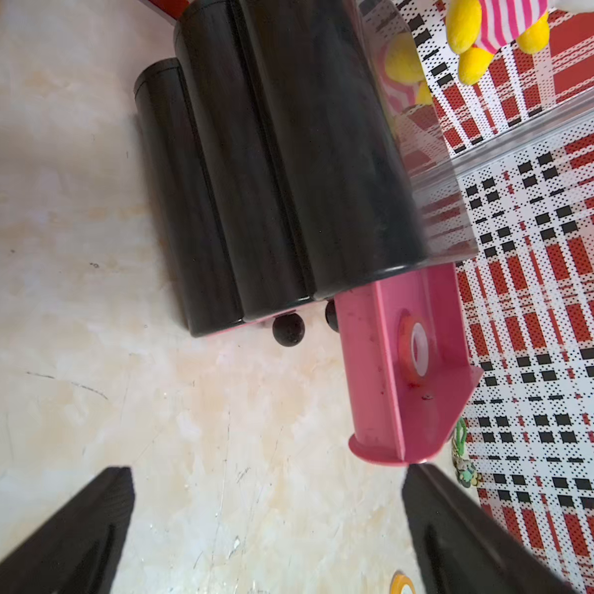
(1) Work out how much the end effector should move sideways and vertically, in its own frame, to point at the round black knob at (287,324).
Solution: 2.0 cm right, 7.3 cm down
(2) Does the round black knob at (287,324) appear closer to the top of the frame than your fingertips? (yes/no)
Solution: yes
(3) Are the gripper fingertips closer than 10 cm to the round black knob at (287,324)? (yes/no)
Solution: no
